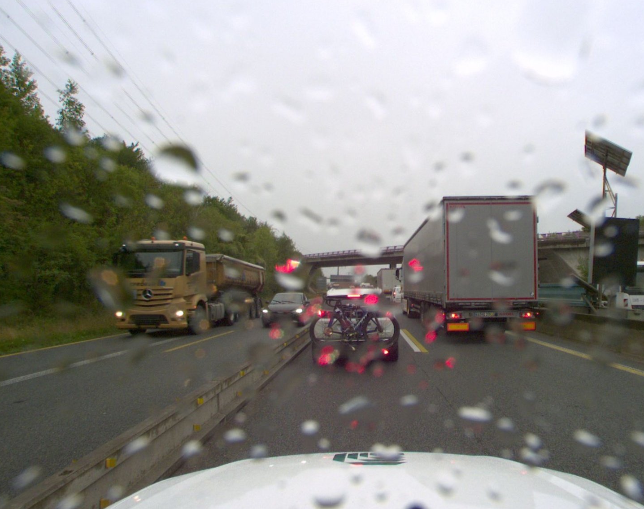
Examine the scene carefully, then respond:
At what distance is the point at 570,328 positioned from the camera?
40.2ft

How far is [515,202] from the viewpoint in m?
11.2

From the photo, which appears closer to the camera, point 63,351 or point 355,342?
point 355,342

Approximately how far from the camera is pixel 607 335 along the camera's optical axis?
10234 mm

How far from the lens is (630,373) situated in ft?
23.1

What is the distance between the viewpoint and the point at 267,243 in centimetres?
6357

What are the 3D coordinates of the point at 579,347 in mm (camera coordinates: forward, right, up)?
(10258, 6550, -2317)

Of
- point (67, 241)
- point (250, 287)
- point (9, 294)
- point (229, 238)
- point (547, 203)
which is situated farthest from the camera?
point (229, 238)

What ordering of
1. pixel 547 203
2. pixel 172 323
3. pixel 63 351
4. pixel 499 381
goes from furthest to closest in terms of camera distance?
pixel 172 323 > pixel 63 351 > pixel 547 203 > pixel 499 381

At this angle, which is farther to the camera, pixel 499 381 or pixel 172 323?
pixel 172 323

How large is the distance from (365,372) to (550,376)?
319 centimetres

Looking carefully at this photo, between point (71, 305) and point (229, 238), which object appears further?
point (229, 238)

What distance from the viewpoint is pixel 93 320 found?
63.6 ft

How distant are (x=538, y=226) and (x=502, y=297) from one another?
2.10 meters

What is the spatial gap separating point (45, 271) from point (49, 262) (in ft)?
4.05

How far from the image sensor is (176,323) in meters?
15.6

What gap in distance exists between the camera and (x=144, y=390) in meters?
6.95

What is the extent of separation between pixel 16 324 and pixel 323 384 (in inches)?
545

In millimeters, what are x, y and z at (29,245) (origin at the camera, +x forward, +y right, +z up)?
(19158, -11800, 298)

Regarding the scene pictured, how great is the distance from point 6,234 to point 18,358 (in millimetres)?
9803

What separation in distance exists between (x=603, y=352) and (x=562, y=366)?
2.40 m

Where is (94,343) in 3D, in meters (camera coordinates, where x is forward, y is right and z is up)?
(13.53, -6.65, -2.67)

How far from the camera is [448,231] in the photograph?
11.4 meters
